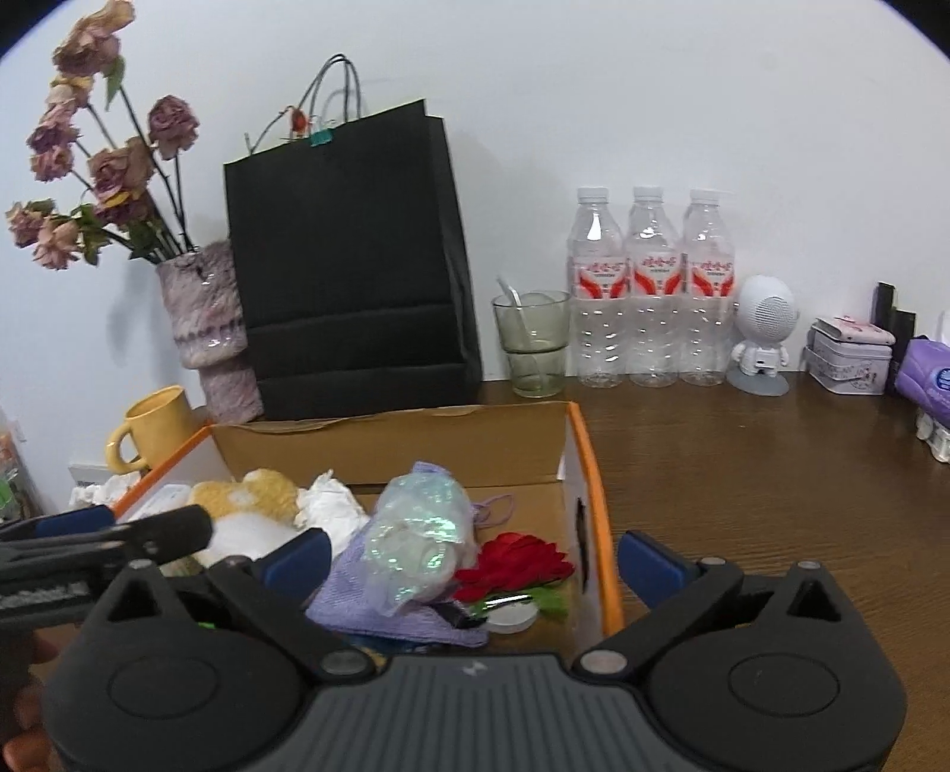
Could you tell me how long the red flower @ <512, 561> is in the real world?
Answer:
2.1 inches
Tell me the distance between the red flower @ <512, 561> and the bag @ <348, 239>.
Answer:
13.4 inches
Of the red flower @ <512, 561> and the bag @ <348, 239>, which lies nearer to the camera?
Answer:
The red flower
